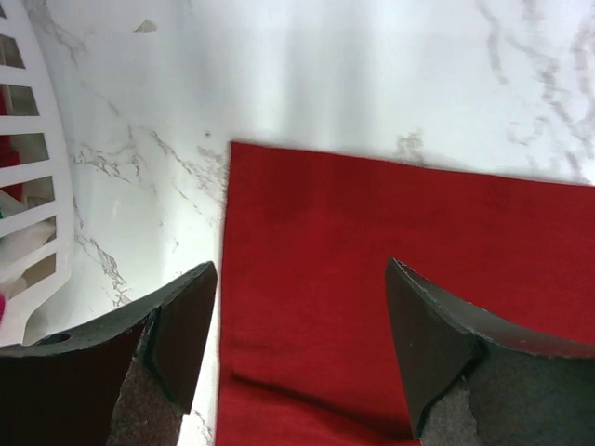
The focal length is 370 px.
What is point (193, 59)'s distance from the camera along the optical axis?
19.1 centimetres

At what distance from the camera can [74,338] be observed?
7.3cm

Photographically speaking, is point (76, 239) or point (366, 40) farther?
point (76, 239)

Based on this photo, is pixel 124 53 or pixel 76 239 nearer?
pixel 124 53

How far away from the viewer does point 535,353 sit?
0.178 feet

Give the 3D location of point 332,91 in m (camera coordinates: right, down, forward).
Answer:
(0.015, -0.069, 0.188)

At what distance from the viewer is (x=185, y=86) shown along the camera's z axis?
0.195 meters

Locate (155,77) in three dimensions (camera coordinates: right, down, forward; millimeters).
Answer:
(-80, -80, 196)

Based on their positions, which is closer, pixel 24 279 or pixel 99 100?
pixel 24 279

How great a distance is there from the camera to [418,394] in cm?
10.5

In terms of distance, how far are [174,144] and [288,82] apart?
0.240ft

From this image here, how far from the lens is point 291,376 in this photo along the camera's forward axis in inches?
9.34

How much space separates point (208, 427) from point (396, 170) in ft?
0.733

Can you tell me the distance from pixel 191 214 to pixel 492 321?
0.573 feet

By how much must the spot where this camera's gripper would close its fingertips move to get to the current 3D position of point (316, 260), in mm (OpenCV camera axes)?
(10, 2, 63)

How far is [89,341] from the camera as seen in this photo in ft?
0.229

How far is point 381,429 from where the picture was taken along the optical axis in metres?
0.239

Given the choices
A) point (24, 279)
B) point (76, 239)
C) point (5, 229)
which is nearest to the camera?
point (5, 229)

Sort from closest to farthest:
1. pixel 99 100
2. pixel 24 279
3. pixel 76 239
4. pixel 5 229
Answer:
1. pixel 5 229
2. pixel 24 279
3. pixel 99 100
4. pixel 76 239

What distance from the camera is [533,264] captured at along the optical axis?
19.6 centimetres

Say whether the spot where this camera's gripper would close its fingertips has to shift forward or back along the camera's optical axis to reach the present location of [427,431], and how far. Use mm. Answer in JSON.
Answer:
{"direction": "back", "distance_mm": 50}

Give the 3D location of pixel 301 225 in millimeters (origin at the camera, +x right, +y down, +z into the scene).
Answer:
(-1, 0, 207)

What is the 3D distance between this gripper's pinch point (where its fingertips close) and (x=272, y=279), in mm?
73

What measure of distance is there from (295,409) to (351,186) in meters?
0.155

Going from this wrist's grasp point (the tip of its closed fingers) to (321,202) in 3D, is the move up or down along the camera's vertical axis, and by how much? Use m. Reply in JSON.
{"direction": "up", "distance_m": 0.031}

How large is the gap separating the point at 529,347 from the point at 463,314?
2.6cm
